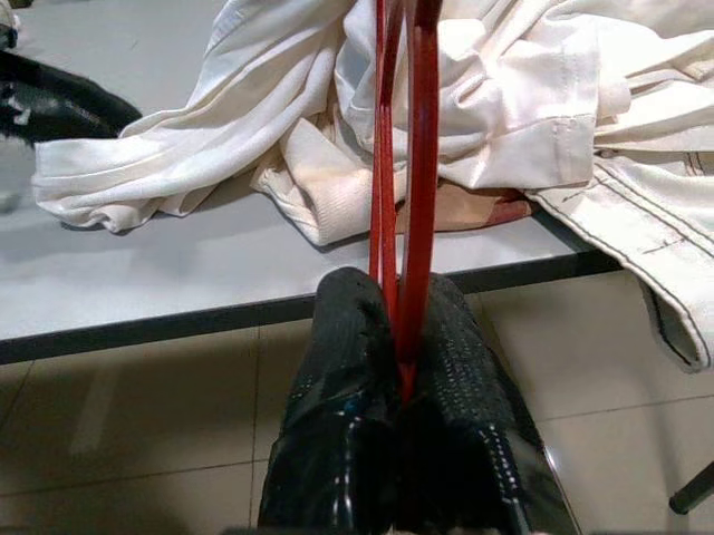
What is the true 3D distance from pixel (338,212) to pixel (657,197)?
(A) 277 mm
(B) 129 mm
B
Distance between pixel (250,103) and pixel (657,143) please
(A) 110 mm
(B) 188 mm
B
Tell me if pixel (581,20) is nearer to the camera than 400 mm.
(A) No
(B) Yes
B
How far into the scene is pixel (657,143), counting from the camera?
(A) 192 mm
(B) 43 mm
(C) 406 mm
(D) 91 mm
A
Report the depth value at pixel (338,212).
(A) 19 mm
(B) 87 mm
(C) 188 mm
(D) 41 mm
C
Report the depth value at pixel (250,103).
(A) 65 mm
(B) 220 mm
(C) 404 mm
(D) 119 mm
B
